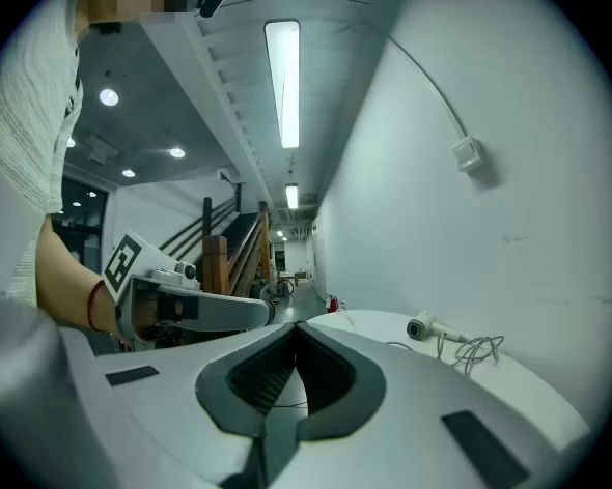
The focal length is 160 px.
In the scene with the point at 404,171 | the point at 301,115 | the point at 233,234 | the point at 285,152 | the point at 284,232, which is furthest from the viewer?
the point at 284,232

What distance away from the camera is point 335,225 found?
2.13 metres

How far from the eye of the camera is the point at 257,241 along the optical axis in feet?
8.40

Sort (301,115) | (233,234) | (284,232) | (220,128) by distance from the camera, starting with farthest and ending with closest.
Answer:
1. (284,232)
2. (233,234)
3. (301,115)
4. (220,128)

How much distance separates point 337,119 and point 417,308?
1.90 metres

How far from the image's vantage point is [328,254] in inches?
104.40

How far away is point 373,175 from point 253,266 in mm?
2057

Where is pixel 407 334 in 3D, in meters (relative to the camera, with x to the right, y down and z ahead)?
(0.376, 0.331, 0.483)

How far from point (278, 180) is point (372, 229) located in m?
2.19

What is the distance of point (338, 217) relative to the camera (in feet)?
6.35

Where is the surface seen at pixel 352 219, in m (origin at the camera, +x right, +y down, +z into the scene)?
(0.454, -0.248, 1.500)

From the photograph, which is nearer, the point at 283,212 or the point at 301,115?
the point at 301,115

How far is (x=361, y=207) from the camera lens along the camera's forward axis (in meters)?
1.26

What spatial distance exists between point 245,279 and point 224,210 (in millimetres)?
2561

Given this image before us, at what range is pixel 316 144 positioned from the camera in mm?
1873

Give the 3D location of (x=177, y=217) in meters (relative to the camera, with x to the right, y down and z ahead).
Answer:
(-2.273, -0.484, 2.275)

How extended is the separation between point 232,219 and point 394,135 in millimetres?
4320

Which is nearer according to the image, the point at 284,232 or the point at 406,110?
the point at 406,110

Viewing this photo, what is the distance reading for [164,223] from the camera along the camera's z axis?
195.4 cm

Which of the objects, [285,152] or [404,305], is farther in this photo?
[285,152]

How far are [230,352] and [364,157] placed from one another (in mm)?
1337

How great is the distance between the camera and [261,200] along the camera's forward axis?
3.12 meters

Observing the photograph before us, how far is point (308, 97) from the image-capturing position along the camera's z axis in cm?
117.8
